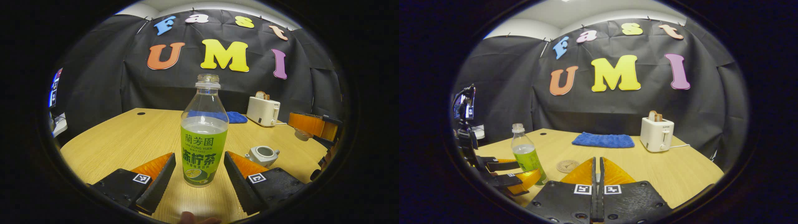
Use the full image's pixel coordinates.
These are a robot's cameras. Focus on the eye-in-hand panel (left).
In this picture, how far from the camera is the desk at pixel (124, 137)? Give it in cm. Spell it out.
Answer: twenty-seven centimetres
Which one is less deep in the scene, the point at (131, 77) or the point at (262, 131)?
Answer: the point at (262, 131)
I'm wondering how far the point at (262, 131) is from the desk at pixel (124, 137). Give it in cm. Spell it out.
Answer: fifty-eight centimetres
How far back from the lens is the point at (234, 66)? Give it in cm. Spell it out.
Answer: fifty-eight centimetres
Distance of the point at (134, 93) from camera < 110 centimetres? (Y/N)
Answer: Y
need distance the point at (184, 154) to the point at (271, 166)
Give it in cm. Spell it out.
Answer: twenty-three centimetres
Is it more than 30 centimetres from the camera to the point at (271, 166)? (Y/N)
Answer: N
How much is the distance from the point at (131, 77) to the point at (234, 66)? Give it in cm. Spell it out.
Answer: seventy-nine centimetres
